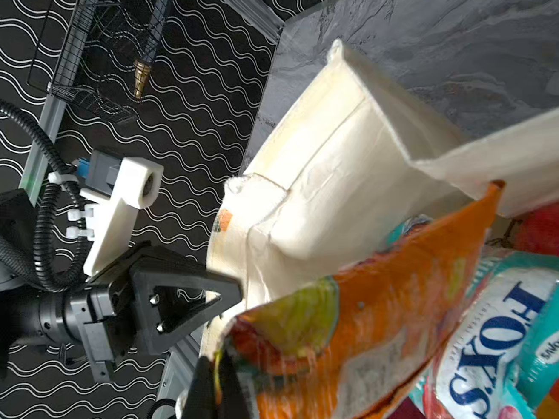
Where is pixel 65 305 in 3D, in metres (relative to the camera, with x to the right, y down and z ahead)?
(-0.159, 0.067, 0.183)

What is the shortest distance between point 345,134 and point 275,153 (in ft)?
0.134

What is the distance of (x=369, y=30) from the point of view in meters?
0.521

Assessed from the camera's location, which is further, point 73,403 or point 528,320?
point 73,403

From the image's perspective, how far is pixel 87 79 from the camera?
1.504 feet

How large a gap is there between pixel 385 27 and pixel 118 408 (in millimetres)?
870

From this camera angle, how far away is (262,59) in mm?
750

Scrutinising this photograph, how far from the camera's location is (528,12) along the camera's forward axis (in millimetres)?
383

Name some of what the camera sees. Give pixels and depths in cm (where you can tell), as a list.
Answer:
- mid-counter bag (329, 160): 18.1 cm
- orange packet (372, 314)

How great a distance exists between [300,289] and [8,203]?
0.221 m

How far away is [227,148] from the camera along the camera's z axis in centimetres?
70.8

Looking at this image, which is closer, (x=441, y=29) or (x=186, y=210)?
(x=441, y=29)

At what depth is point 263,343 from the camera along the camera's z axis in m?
0.091

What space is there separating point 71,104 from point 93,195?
0.393 meters

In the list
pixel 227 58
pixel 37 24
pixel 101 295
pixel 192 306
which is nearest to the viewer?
pixel 101 295

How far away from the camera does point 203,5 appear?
613 mm

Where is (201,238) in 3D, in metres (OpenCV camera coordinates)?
(-0.198, 0.066, 0.685)

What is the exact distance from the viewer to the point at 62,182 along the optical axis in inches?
6.97
